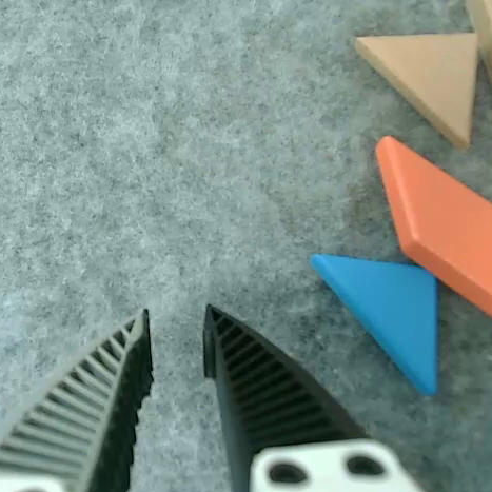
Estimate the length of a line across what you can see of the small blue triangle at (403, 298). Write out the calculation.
Physical span ≈ 2.2 cm
Edges: (368, 329), (432, 275)
Apparent span = √((432 - 368)² + (329 - 275)²) = 84 px
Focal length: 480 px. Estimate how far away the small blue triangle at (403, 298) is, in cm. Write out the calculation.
Distance from the camera = focal length · physical span / apparent span = 480 · 2.2 / 84 = 12.6 cm
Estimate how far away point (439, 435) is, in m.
0.121
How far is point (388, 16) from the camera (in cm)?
13.8
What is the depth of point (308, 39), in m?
0.140
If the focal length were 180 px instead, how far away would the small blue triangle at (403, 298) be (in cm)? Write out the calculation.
Distance from the camera = focal length · physical span / apparent span = 180 · 2.2 / 84 = 4.7 cm
